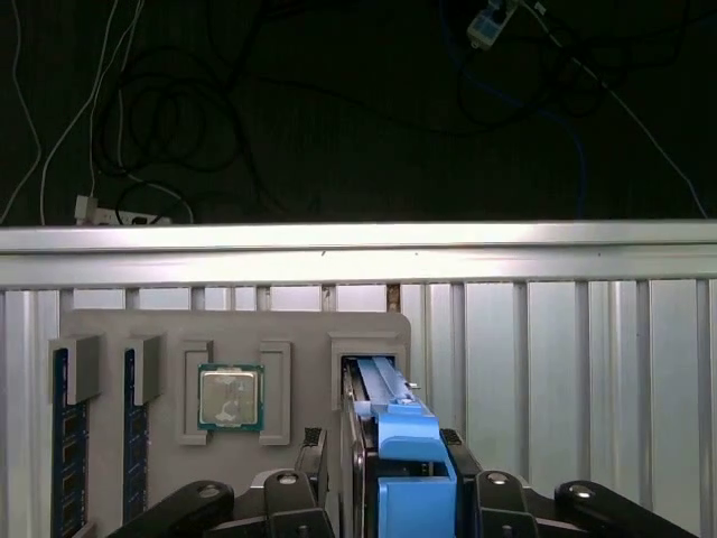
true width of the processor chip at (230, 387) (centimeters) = 3.4
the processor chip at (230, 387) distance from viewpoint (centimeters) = 25.0
